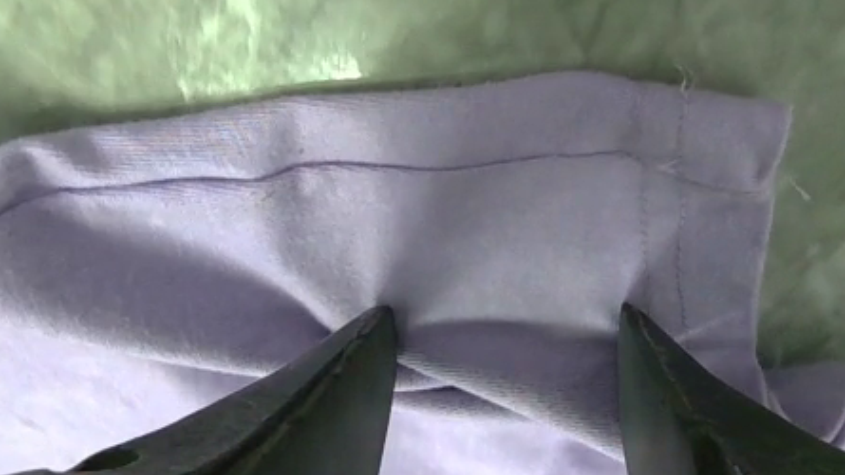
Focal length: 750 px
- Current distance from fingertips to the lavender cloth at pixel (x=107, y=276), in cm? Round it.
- ~8 cm
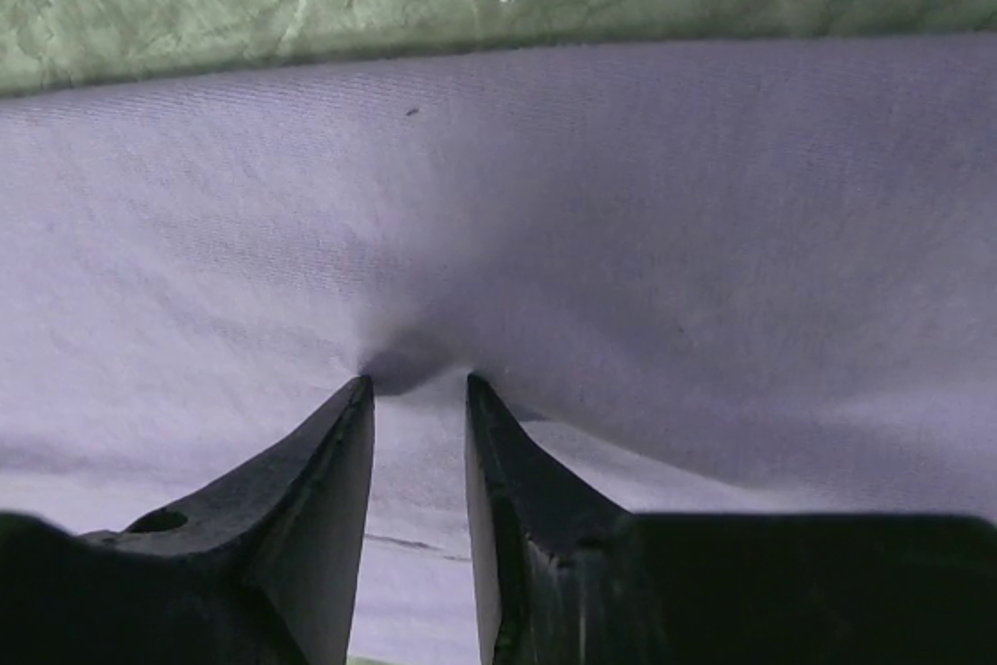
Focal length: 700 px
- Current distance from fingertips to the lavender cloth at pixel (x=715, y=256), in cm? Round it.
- ~7 cm
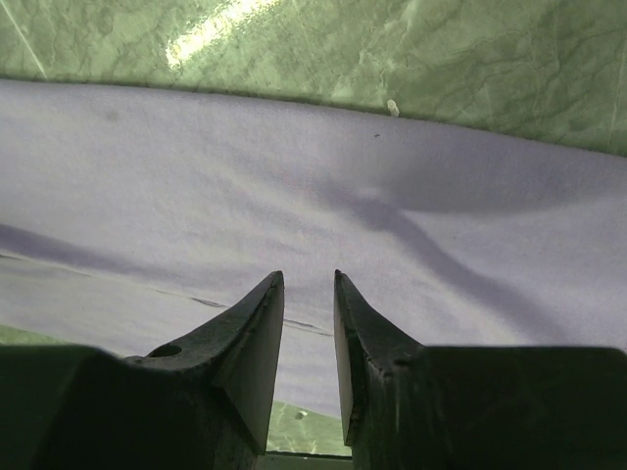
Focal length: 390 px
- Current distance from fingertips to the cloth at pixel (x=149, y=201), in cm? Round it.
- ~11 cm
